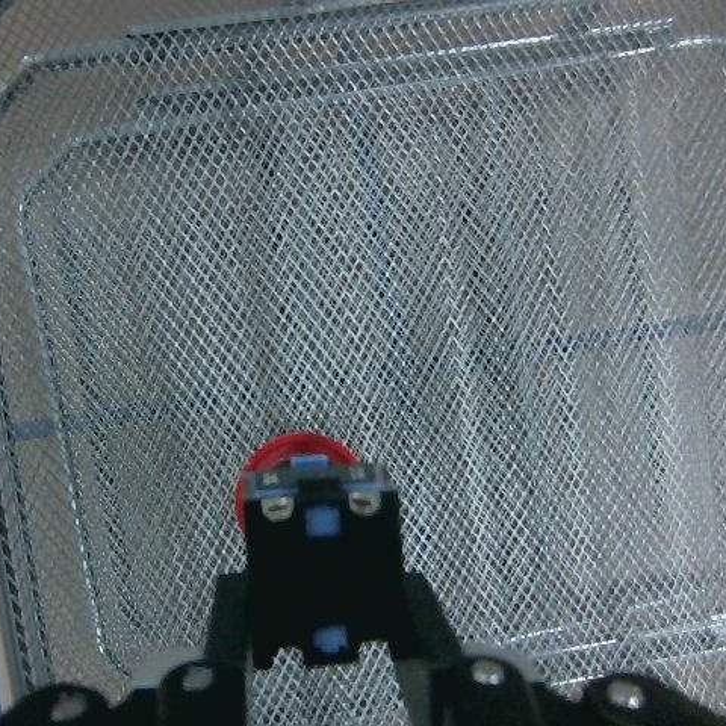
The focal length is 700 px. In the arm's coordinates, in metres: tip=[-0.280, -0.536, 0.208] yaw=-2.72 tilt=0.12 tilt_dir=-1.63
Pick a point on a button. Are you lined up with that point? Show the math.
Button: at (313, 530)
Spot straight below the gripper: (320, 616)
Gap right in the picture ≈ -0.005 m
Gap up in the picture ≈ 0.026 m
Picture right, in the arm's axes = (cos(yaw), sin(yaw)) = (cos(-2.72), sin(-2.72)) = (-0.912, -0.409)
Picture up, in the arm's axes = (-sin(yaw), cos(yaw)) = (0.409, -0.912)
Move = gap right × picture right + gap up × picture up = -0.005 × (-0.912, -0.409) + 0.026 × (0.409, -0.912) = (0.015, -0.022) m
Goal = tip + move = (-0.280, -0.536) + (0.015, -0.022) = (-0.265, -0.558) m
Distance to move = √(0.015² + (-0.022)²) = 0.027 m
Lined up (within 0.02 m)? 0.027 ≥ 0.02, so no
